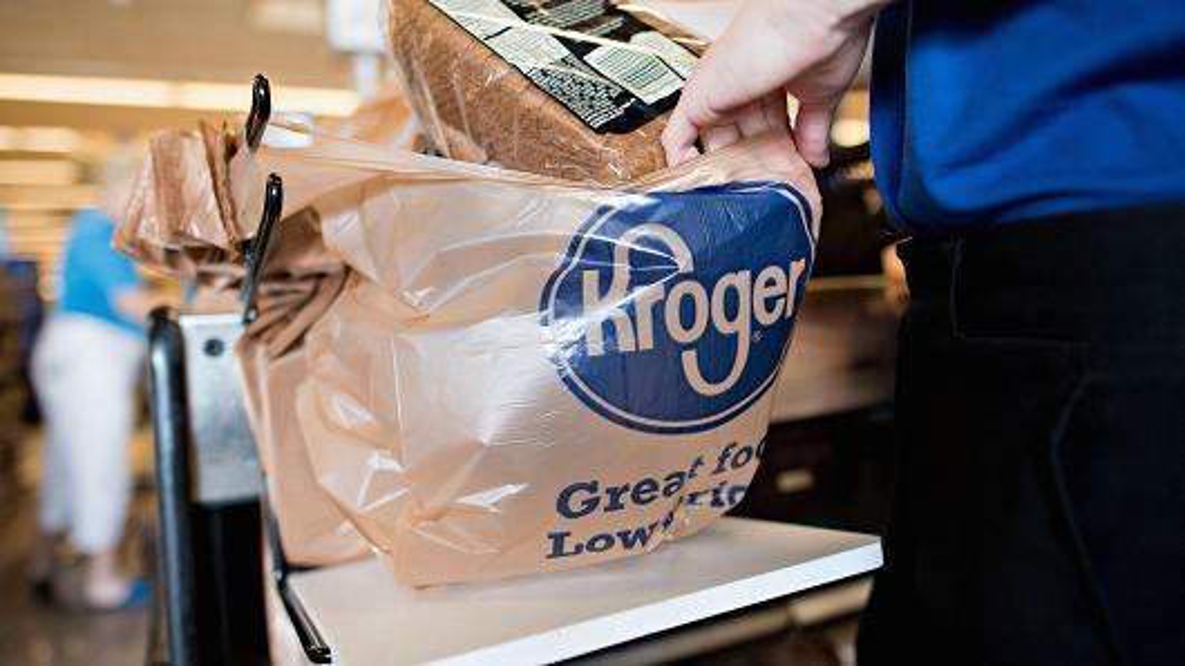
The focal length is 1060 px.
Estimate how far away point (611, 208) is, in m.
0.812
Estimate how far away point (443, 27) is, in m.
0.960
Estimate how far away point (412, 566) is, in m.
0.885
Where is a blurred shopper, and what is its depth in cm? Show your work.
Pixel: (90, 403)
Endpoints: (86, 604), (112, 166)
Apparent size = √((112 - 86)² + (604 - 166)²) = 439 px
Real size ≈ 143.6 cm
Depth = focal length × real size / apparent size = 1060 × 143.6 / 439 = 346.7 cm
